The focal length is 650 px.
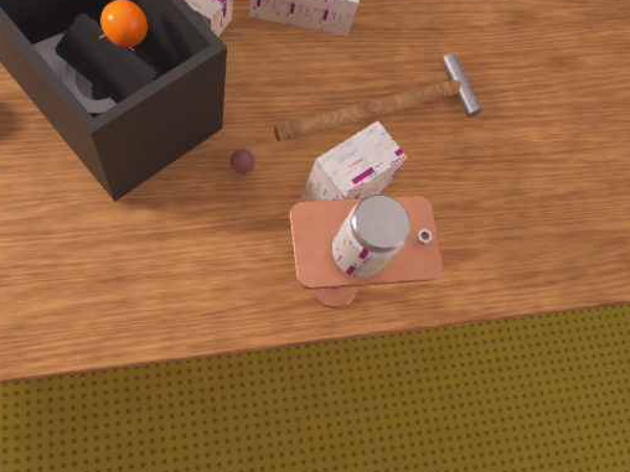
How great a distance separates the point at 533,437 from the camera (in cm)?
164.4

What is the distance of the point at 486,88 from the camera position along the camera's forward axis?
3.663 ft

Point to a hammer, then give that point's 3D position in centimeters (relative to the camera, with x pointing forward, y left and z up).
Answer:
[390,104], at (104.8, -12.1, 21.2)

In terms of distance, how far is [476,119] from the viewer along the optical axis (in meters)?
1.094

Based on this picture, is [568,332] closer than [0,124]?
No

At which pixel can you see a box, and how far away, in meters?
[355, 167], 0.829 meters

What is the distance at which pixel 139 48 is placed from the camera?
103.1 cm

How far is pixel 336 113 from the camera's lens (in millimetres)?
1026

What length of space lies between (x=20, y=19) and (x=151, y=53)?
19.1 cm

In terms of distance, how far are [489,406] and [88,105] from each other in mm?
1228

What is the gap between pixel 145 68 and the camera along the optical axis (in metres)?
0.867

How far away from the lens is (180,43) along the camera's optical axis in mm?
886

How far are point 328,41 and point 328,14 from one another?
5.2cm

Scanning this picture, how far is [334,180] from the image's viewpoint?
2.687 feet

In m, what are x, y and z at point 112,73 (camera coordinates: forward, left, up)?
(0.873, 0.274, 0.220)

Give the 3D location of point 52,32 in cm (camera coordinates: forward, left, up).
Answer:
(101.0, 41.1, 31.9)

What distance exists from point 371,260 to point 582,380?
1262 millimetres
